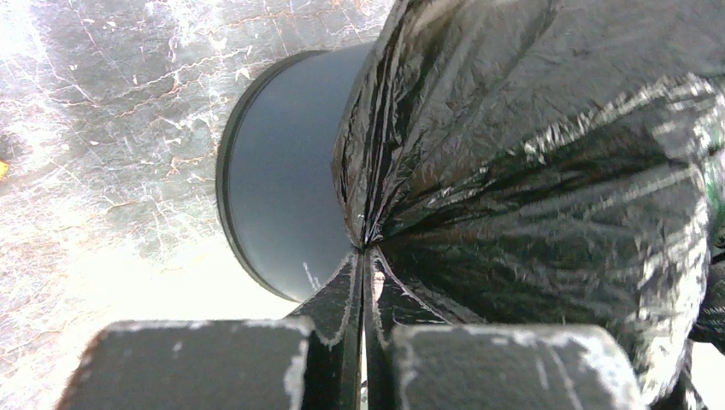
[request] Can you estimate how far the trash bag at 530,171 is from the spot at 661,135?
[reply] 0.030 metres
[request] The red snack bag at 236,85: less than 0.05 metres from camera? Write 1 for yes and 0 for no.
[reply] The camera can't see the red snack bag from here.
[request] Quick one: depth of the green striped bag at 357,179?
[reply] I can't see the green striped bag here.
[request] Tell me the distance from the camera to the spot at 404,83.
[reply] 0.121 metres
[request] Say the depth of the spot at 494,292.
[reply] 0.108 metres
